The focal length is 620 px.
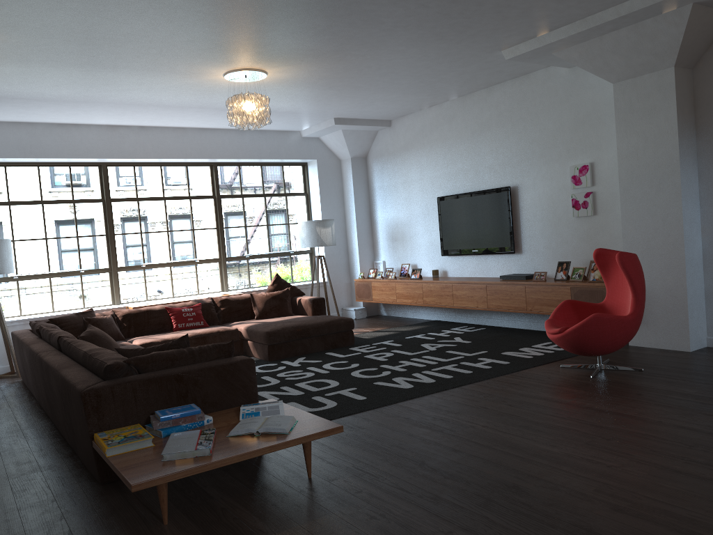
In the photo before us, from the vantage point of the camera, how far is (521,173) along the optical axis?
24.1ft

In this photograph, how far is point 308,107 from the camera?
796 cm

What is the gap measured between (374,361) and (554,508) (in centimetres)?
361

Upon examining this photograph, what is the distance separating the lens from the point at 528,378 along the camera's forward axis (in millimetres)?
5072

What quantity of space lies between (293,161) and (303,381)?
503 cm

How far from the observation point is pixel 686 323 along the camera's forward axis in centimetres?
556

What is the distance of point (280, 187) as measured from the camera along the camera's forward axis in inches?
387

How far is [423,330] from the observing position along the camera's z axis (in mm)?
7990

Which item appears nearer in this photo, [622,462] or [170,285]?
[622,462]

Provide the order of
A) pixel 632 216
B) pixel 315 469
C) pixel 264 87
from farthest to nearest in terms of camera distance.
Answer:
1. pixel 264 87
2. pixel 632 216
3. pixel 315 469

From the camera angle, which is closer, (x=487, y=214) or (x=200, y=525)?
(x=200, y=525)

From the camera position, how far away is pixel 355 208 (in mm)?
9808

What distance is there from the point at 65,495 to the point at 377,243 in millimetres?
7002

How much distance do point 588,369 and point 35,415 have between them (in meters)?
4.67

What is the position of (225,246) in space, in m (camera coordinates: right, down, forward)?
(-1.97, -0.31, 9.26)

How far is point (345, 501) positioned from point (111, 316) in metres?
4.87

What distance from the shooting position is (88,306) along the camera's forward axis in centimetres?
824

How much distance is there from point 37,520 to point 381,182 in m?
7.36

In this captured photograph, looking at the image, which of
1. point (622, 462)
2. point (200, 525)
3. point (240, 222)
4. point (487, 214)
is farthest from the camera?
point (240, 222)

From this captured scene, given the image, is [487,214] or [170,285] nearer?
[487,214]

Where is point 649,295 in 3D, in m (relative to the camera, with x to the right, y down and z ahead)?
(2.77, 0.26, 5.83)

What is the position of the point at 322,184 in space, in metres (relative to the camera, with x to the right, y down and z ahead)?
(-0.55, -1.32, 9.82)

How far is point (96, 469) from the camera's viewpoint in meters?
3.43
